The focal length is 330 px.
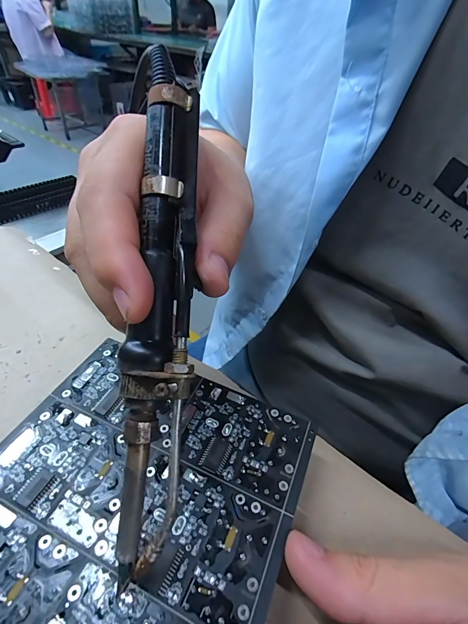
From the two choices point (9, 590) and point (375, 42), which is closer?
point (9, 590)

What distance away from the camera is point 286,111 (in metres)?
0.223

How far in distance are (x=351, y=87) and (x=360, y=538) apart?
0.795ft

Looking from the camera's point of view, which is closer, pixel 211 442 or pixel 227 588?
pixel 227 588

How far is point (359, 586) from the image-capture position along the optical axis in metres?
0.117

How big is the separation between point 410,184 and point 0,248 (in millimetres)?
357

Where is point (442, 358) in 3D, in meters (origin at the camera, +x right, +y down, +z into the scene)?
(0.148, 0.033, 0.232)

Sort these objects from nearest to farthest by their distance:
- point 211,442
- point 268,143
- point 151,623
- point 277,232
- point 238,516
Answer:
1. point 151,623
2. point 238,516
3. point 211,442
4. point 268,143
5. point 277,232

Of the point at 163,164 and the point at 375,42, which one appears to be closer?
the point at 163,164

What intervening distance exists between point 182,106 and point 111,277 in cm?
7.7

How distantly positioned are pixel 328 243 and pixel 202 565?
0.216 m

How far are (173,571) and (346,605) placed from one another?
64mm

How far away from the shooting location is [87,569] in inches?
4.86

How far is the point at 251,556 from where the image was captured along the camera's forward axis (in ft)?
0.423

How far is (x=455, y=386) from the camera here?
229 mm

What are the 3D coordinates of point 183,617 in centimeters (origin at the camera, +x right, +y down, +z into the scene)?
(-1.8, 10.7, 11.5)

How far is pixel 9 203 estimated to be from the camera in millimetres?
1054

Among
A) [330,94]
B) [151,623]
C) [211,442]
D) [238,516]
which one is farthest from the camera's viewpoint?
[330,94]

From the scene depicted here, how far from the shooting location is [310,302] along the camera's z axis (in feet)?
0.901

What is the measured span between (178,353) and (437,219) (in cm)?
18.2

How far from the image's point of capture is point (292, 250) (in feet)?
0.852

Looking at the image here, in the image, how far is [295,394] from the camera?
1.049ft

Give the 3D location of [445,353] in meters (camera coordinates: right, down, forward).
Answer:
(0.151, 0.029, 0.233)
